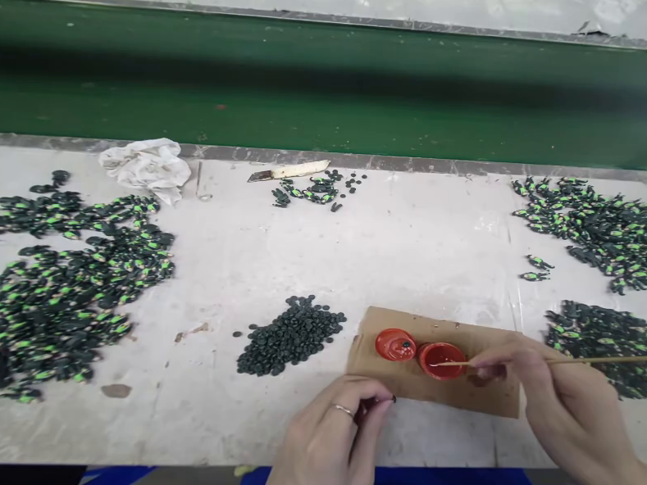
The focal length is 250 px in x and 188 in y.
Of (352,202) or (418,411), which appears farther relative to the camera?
(352,202)

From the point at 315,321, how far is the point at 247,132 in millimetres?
344

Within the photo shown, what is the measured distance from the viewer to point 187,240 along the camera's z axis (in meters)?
0.310

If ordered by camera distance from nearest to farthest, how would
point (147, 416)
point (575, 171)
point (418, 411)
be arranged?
point (418, 411) < point (147, 416) < point (575, 171)

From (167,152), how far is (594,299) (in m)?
0.539

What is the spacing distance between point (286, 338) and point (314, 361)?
41 mm

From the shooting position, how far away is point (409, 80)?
0.395 metres

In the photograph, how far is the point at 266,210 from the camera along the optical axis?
32.1cm

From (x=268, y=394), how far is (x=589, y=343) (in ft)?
1.055

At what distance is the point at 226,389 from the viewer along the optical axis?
0.797ft

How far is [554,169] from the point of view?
1.051ft

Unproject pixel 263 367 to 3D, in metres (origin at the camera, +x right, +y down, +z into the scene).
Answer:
(-0.055, 0.156, 0.244)

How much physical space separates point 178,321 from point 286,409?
15.2cm

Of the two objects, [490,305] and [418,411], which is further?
[490,305]

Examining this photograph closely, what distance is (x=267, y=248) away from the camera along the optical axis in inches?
11.80

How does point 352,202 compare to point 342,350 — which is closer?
point 342,350

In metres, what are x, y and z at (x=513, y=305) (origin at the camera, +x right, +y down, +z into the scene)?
(0.207, 0.092, 0.249)

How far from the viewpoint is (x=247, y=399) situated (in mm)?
238

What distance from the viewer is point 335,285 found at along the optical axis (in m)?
0.276

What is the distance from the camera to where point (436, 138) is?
14.35 inches

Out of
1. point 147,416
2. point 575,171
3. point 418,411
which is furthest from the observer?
point 575,171

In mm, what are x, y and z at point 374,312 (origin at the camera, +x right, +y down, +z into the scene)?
(55, 98, 260)

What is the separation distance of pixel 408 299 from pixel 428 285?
0.101 feet
